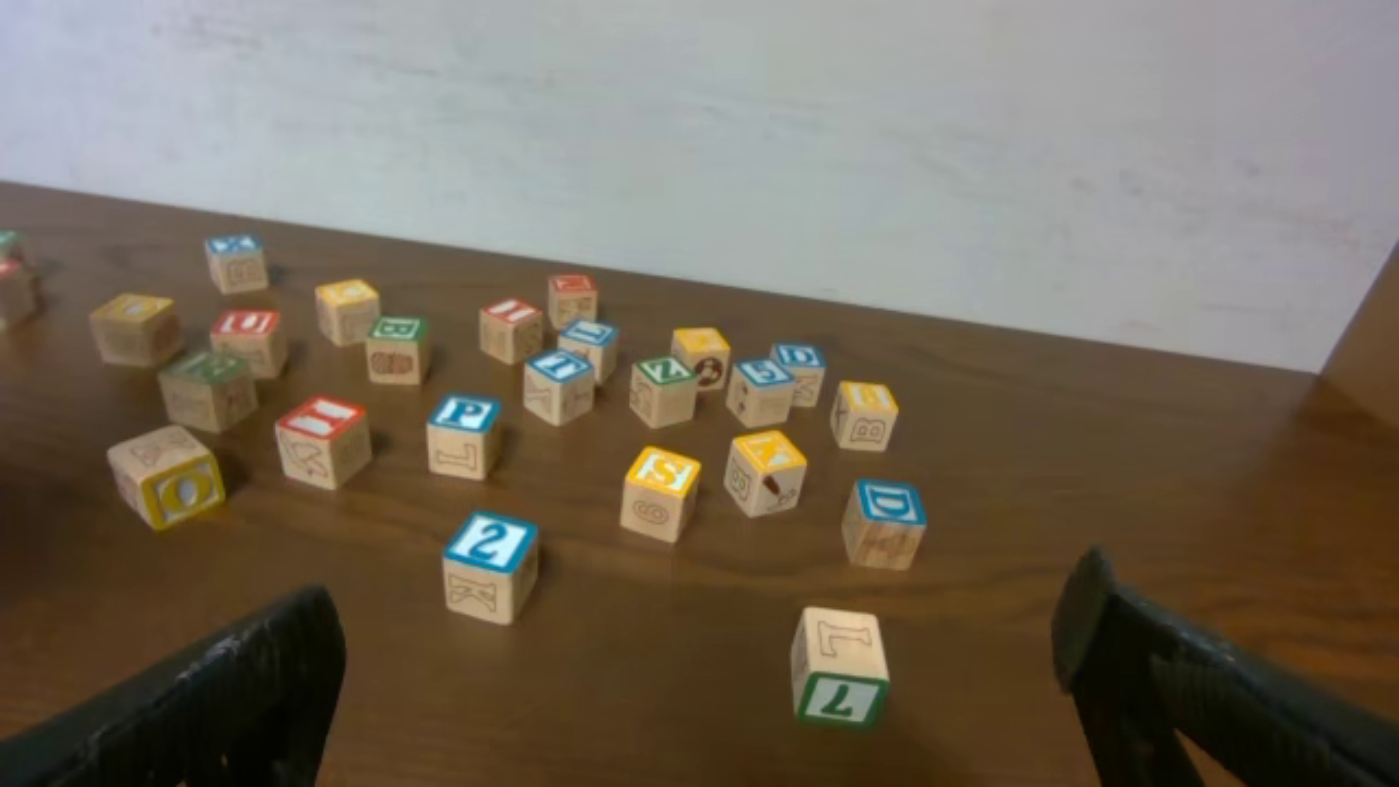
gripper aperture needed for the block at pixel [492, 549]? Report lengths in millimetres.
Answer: 37 mm
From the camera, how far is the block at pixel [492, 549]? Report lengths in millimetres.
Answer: 283 mm
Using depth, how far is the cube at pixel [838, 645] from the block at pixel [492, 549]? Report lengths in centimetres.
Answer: 14.0 cm
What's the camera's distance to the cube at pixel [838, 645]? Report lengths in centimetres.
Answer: 26.7 cm
